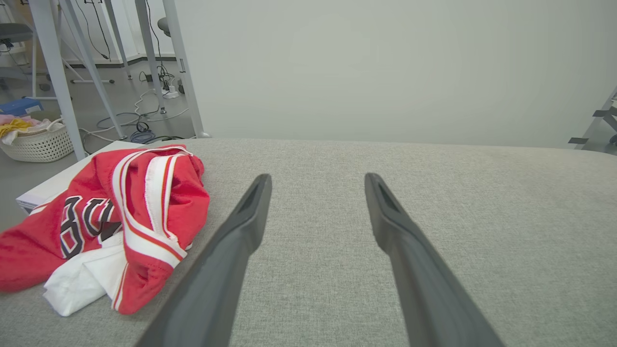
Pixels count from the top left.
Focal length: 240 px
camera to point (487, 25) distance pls 52.3cm
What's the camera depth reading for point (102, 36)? 200.3cm
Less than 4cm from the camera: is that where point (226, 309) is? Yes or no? no
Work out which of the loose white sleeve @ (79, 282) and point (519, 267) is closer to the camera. the loose white sleeve @ (79, 282)
